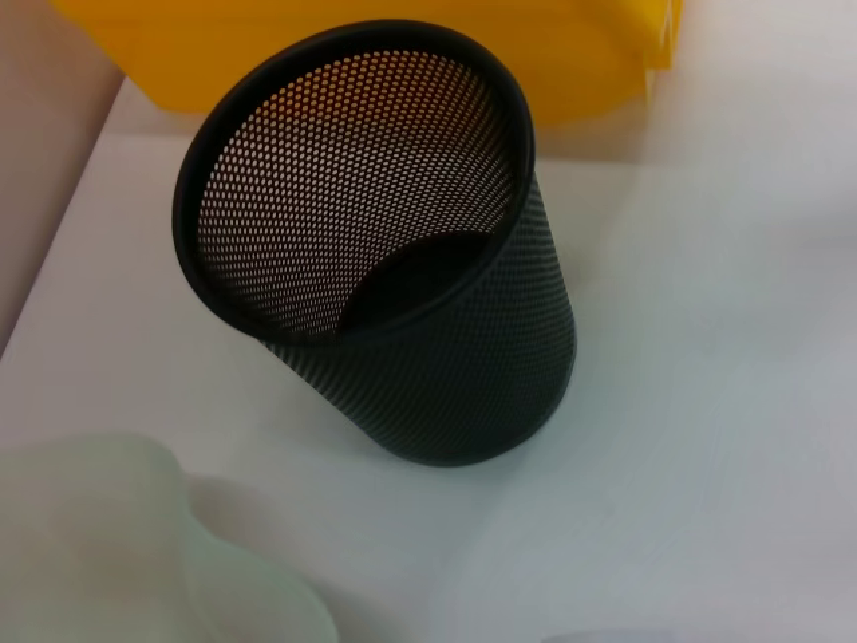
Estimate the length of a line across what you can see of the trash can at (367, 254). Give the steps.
Real size ≈ 12.2 cm
Endpoints: (321, 35), (412, 460)
Apparent size = √((412 - 321)² + (460 - 35)²) = 435 px
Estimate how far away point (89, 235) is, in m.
0.34
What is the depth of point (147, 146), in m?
0.35
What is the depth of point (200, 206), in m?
0.20
